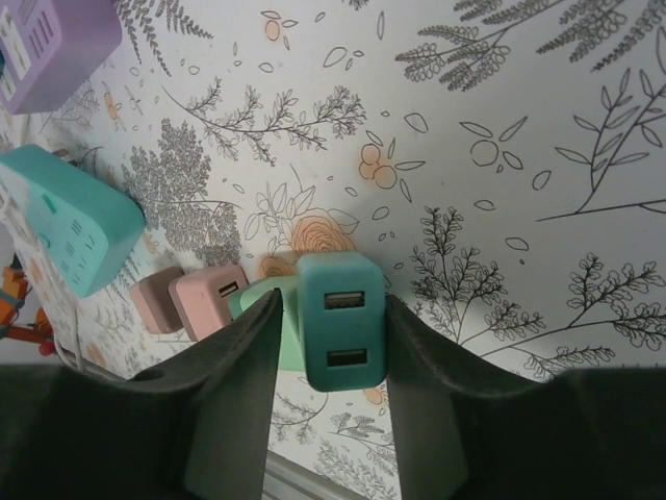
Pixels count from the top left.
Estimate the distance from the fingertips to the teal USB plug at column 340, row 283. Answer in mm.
22
